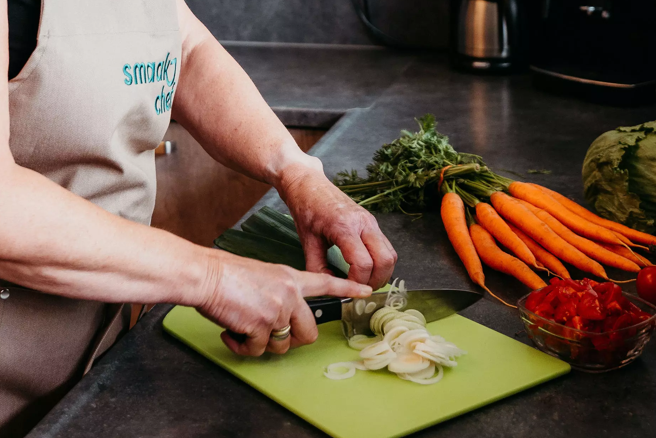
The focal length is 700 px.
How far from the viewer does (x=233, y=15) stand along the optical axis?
288 cm

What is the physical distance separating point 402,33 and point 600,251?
1777 millimetres

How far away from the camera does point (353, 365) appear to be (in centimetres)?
90

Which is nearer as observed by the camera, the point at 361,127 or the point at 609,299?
the point at 609,299

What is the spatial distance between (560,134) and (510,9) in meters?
0.60

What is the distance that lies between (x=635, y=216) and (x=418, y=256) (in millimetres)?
386

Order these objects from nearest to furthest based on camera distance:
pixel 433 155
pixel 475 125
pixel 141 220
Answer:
1. pixel 141 220
2. pixel 433 155
3. pixel 475 125

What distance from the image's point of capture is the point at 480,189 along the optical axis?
1.35m

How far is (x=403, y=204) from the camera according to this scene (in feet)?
4.68

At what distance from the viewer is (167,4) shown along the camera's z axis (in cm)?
106

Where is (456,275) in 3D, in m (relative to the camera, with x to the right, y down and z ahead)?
(0.22, 0.09, 1.17)

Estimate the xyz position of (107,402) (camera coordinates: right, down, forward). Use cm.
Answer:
(-27, 22, 85)

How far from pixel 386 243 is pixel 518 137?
85cm

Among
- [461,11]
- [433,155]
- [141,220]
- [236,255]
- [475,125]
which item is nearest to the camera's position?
[236,255]

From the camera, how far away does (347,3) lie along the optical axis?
275 cm

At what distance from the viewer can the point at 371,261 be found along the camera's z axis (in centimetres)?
103

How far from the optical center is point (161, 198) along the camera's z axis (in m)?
2.14

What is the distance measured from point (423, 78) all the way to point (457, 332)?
154 centimetres

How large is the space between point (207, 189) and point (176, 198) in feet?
0.34

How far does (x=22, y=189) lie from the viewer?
0.72 m

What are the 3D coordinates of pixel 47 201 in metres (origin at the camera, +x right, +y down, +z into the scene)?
(-0.30, -0.02, 0.73)

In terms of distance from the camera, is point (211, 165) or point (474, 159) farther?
point (211, 165)

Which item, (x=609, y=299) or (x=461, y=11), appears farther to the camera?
(x=461, y=11)
